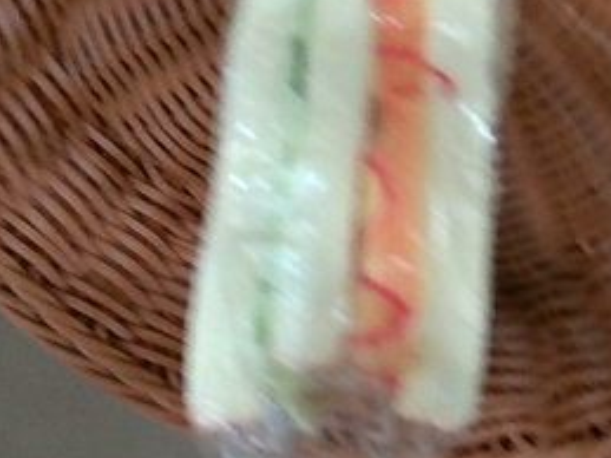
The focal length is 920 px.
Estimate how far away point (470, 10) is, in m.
0.168
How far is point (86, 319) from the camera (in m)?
0.246
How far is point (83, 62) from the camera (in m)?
0.256
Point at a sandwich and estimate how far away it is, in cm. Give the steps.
Pixel: (355, 83)
Edge pixels: (220, 100), (496, 118)
Span in pixels = √((496 - 220)² + (118 - 100)²) = 277 px
True span ≈ 5.1 cm
Depth = focal length × true span / span in pixels = 920 × 5.1 / 277 = 16.9 cm
